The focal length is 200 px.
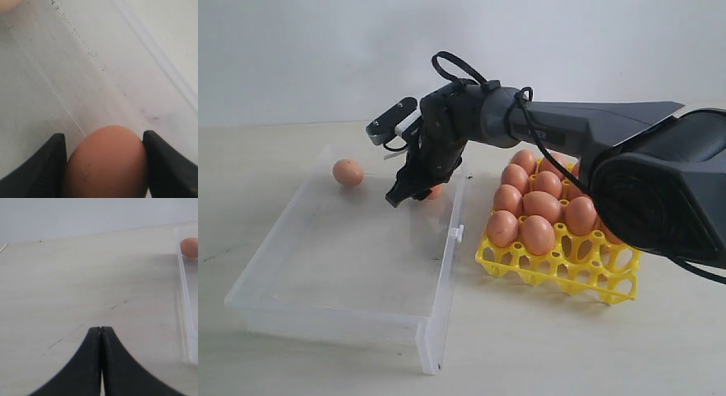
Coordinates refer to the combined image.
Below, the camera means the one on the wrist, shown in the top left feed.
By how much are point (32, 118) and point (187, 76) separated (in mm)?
121

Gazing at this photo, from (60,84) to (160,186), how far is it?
3.40 inches

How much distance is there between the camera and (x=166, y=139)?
0.493ft

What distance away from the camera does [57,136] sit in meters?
0.11

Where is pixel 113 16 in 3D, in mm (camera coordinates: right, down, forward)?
(12, -63, 154)

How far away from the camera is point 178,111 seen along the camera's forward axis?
0.509 ft

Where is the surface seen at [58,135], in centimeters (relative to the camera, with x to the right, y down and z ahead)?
(-2.2, 2.0, 11.4)

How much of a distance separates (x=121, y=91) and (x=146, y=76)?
2.3 cm

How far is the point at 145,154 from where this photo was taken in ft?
0.33

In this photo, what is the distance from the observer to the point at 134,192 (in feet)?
0.29

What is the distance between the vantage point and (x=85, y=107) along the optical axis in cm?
14.1

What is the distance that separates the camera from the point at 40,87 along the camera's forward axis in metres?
0.14

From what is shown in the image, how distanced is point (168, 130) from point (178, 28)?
83 millimetres

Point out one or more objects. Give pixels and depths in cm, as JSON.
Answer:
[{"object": "brown egg", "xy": [107, 161], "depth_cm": 8.5}]

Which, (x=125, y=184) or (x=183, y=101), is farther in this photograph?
(x=183, y=101)

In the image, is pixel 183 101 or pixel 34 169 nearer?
pixel 34 169

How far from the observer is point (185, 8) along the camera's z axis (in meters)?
0.17

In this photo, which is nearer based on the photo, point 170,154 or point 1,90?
point 170,154
